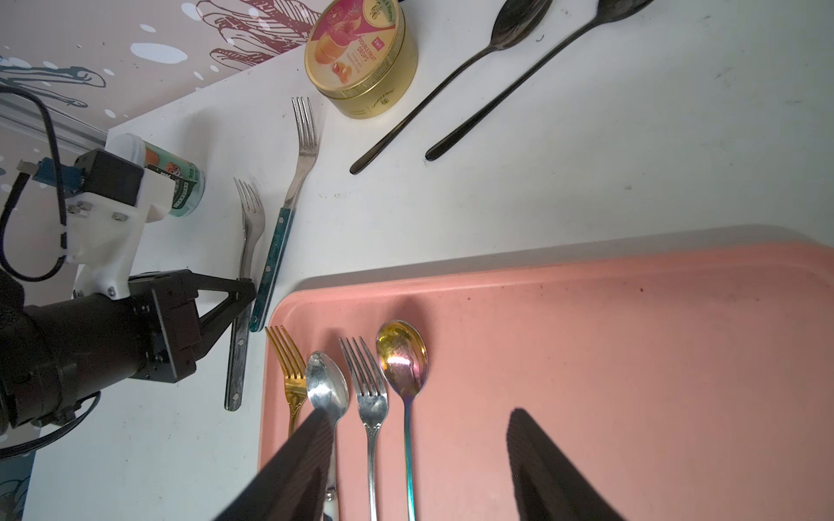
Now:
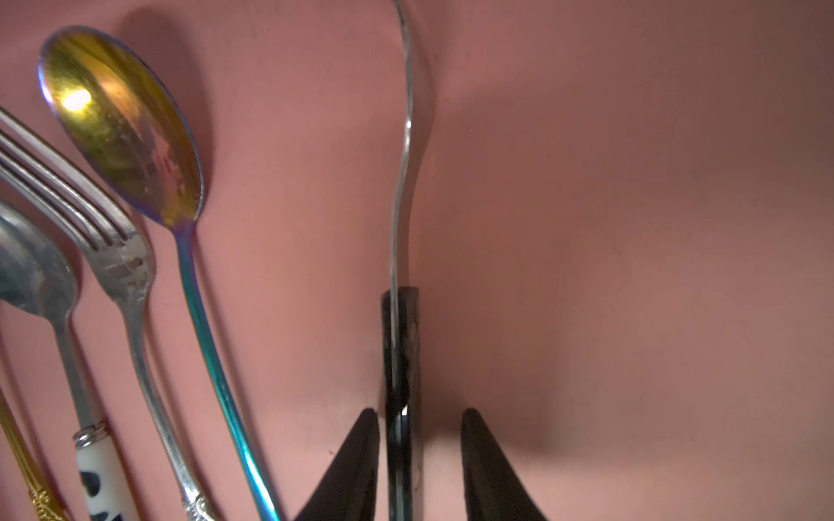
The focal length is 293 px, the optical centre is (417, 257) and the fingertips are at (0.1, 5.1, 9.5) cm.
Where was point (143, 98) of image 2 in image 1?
[414, 348]
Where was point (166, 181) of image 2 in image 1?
[409, 379]
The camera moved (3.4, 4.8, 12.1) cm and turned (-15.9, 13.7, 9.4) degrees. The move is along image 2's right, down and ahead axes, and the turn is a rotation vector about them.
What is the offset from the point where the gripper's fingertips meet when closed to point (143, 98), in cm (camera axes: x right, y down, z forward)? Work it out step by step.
Same point in image 1: (414, 348)
Lens distortion: small
With the camera's turn undone = (414, 348) rotated by (15.9, -13.7, -9.4) degrees = (352, 270)
Parallax in x = 352 - 143 = 209 px
Pixels from centre = 352 - 417 = -65 px
Depth = (focal length * move right - pixels from centre * move ahead) / parallax = (293 * 3.4 - (-65) * 12.1) / 209 = (996.2 - (-786.5)) / 209 = 1782.7 / 209 = 8.5 cm
Right of the camera: about -8.0 cm
Down from the camera: about -4.3 cm
From the fingertips = (right, down, depth) - fingertips = (-8.0, -4.3, 8.5) - (0.1, 5.1, 9.5) = (-8.1, -9.4, -1.0) cm
Between the fingers? no
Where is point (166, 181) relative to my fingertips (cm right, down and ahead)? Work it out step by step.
Same point in image 1: (409, 379)
Lens distortion: small
With the camera's turn undone = (409, 379) rotated by (15.9, -13.7, -9.4) degrees = (353, 299)
Parallax in x = 353 - 166 = 187 px
Pixels from centre = 353 - 417 = -64 px
Depth = (focal length * move right - pixels from centre * move ahead) / parallax = (293 * 3.4 - (-64) * 12.1) / 187 = (996.2 - (-774.4)) / 187 = 1770.6 / 187 = 9.5 cm
Right of the camera: about -8.1 cm
Down from the camera: about -2.3 cm
From the fingertips = (right, down, depth) - fingertips = (-8.1, -2.3, 9.5) - (0.1, 5.1, 9.5) = (-8.2, -7.4, 0.0) cm
Between the fingers? no
